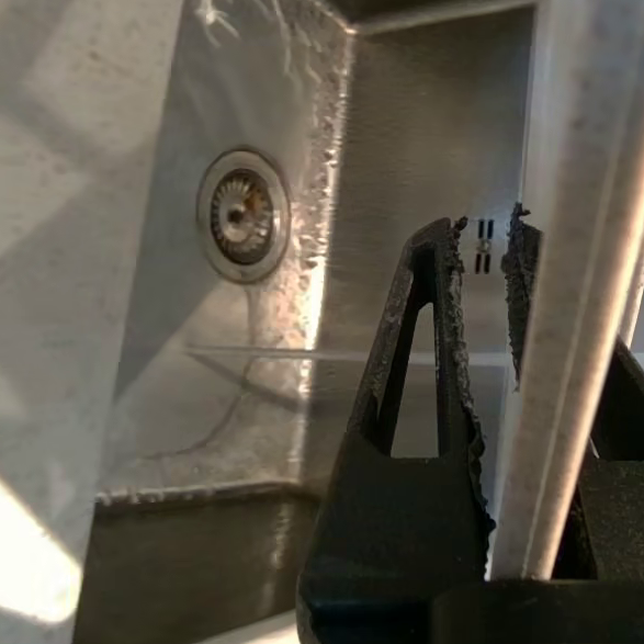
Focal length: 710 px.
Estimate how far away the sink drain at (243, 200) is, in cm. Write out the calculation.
Physical size ≈ 11.3 cm
Opposite edges: (243, 150), (243, 281)
Apparent size = 281 − 150 = 131 px
Distance = focal length × physical size ÷ apparent size = 710 × 11.3 ÷ 131 = 61.2 cm
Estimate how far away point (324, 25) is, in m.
0.71
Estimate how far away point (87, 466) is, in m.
0.23
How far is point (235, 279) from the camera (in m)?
0.61
